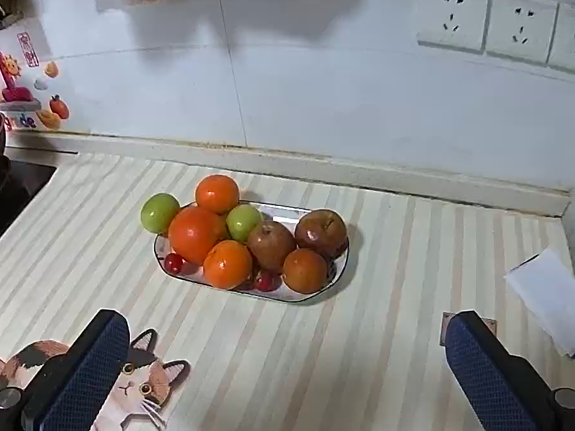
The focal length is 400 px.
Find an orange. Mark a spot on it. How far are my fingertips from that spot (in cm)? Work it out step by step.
Where the fingertips would meet: at (289, 311), depth ≈ 12.9 cm
Orange: at (229, 263), depth ≈ 46.4 cm
Ahead = object depth - fingertip depth = 46.4 - 12.9 = 33.5 cm
Right of the fingertips ≈ -6.8 cm
Down from the fingertips ≈ 3.6 cm
Straight-line distance = sqrt(ahead^2 + right^2 + down^2) = sqrt(33.5^2 + (-6.8)^2 + 3.6^2) = 34.4 cm
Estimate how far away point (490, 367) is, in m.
0.08
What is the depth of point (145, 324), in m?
0.49
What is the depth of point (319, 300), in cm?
49.5
